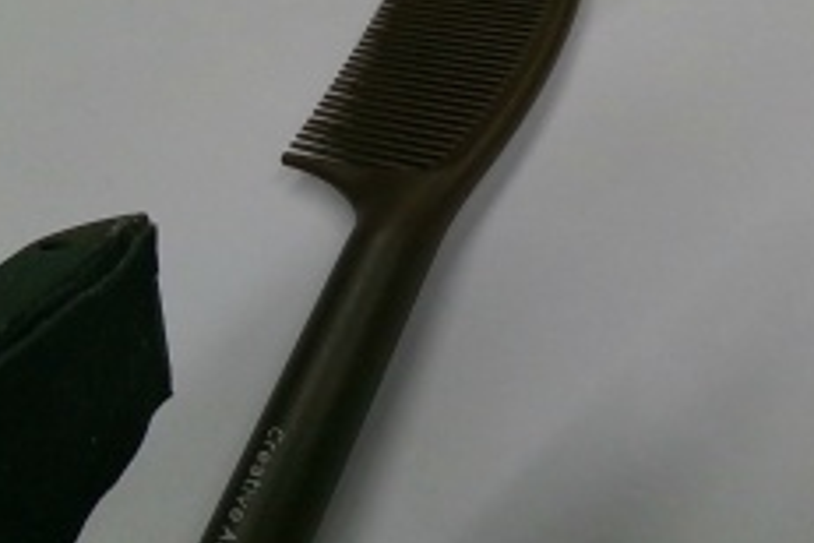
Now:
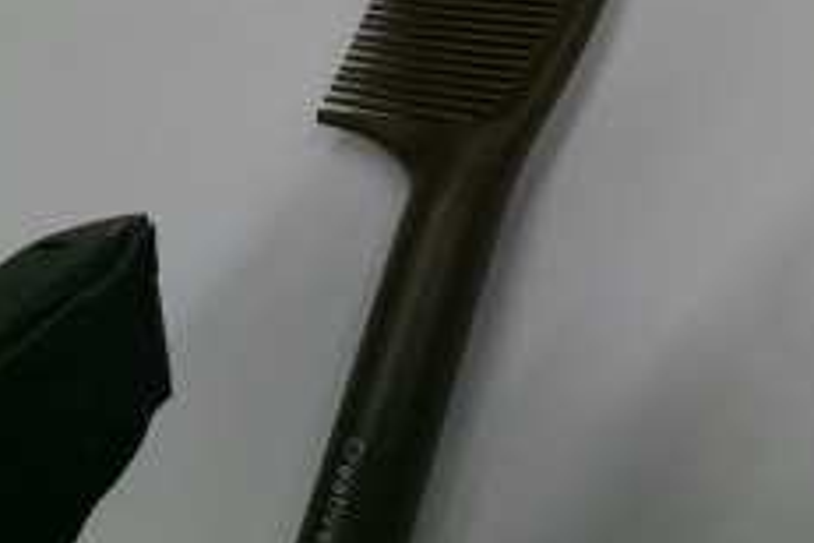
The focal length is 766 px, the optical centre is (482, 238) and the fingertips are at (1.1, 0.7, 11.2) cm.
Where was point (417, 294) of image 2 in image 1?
[350, 309]
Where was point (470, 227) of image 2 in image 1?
[404, 258]
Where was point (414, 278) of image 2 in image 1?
[349, 295]
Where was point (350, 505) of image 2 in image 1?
[265, 488]
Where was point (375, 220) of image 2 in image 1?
[320, 249]
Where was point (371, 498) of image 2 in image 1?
[287, 484]
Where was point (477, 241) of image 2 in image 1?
[409, 271]
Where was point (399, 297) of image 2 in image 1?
[334, 310]
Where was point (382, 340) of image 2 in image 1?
[314, 345]
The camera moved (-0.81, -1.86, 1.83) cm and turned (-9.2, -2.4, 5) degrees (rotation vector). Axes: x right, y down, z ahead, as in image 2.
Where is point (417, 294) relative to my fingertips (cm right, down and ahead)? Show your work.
Same point in image 1: (350, 309)
Lens distortion: small
Without the rotation = (350, 309) rotated by (9.2, 2.4, -5) degrees = (384, 196)
Parallax in y = 196 − 294 = -98 px
Pixels from centre = 196 − 238 = -42 px
Depth = (focal length × move down − pixels from centre × move ahead) ÷ parallax = (766 × (-1.86) − (-42) × 1.83) ÷ (-98) = (-1424.76 − (-76.86)) ÷ (-98) = -1347.9 ÷ (-98) = 13.8 cm
Right of the camera = (x − centre x) × depth ÷ focal length = (417 − 482) × 13.8 ÷ 766 = -1.2 cm
Down from the camera = (y − centre y) × depth ÷ focal length = (294 − 238) × 13.8 ÷ 766 = 1.0 cm
From the fingertips = (right, down, depth) − fingertips = (-1.2, 1.0, 13.8) − (1.1, 0.7, 11.2) = (-2.3, 0.3, 2.6) cm
Between the fingers? no
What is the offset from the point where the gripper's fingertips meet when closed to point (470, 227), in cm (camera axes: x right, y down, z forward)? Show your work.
Same point in image 1: (404, 258)
Lens distortion: small
Without the rotation = (404, 258) rotated by (9.2, 2.4, -5) degrees = (432, 140)
Parallax in y = 140 − 227 = -87 px
Pixels from centre = 140 − 238 = -98 px
Depth = (focal length × move down − pixels from centre × move ahead) ÷ parallax = (766 × (-1.86) − (-98) × 1.83) ÷ (-87) = (-1424.76 − (-179.34)) ÷ (-87) = -1245.42 ÷ (-87) = 14.3 cm
Right of the camera = (x − centre x) × depth ÷ focal length = (470 − 482) × 14.3 ÷ 766 = -0.2 cm
Down from the camera = (y − centre y) × depth ÷ focal length = (227 − 238) × 14.3 ÷ 766 = -0.2 cm
From the fingertips = (right, down, depth) − fingertips = (-0.2, -0.2, 14.3) − (1.1, 0.7, 11.2) = (-1.3, -0.9, 3.1) cm
Between the fingers? no
